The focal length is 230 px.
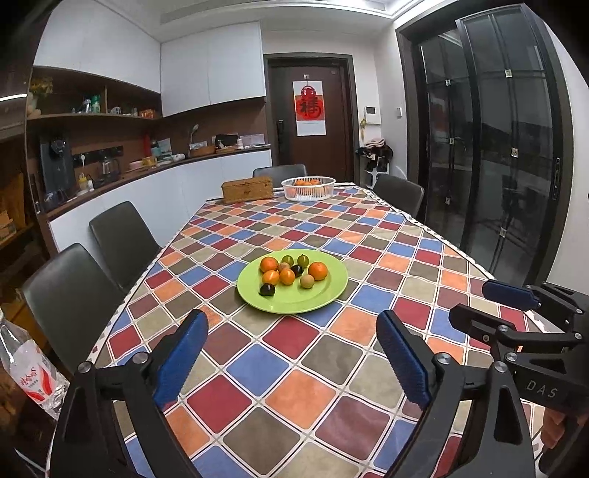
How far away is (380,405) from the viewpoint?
0.213 m

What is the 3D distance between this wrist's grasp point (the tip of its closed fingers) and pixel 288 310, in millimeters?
242

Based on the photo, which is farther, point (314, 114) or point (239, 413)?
point (314, 114)

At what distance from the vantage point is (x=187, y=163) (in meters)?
1.877

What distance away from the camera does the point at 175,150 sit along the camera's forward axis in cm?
204.3

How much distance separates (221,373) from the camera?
0.276 m

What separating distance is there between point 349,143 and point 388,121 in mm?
541

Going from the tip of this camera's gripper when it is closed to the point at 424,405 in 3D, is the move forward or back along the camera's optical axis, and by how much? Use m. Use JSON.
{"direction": "back", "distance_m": 0.083}

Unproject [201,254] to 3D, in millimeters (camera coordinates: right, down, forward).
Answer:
(-263, 13, 621)

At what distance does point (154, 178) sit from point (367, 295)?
1.661 metres

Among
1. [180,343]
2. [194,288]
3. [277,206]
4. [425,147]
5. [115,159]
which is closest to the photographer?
[180,343]

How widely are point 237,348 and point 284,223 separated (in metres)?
0.521

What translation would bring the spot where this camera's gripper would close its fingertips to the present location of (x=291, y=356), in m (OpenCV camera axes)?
(-0.001, 0.119, 0.170)

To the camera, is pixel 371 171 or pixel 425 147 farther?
pixel 371 171

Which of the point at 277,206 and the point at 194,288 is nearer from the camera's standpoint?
the point at 194,288

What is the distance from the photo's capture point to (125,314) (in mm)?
388

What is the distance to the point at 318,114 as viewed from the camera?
7.329 ft

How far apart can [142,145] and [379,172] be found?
98.33 inches

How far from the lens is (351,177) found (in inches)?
99.34

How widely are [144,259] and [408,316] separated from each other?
119.4cm

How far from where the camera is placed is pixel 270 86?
2.035m

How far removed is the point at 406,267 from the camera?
1.555 ft

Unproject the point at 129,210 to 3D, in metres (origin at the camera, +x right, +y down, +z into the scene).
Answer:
(-0.895, -0.216, 1.006)

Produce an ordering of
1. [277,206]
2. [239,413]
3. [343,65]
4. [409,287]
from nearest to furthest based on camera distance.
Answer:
1. [239,413]
2. [409,287]
3. [277,206]
4. [343,65]

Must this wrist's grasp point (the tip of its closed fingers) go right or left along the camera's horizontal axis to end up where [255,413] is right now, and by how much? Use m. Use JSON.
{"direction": "left", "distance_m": 0.044}

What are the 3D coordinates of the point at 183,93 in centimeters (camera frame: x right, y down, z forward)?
(-101.3, -146.1, 155.6)

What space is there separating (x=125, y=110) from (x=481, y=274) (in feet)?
8.259
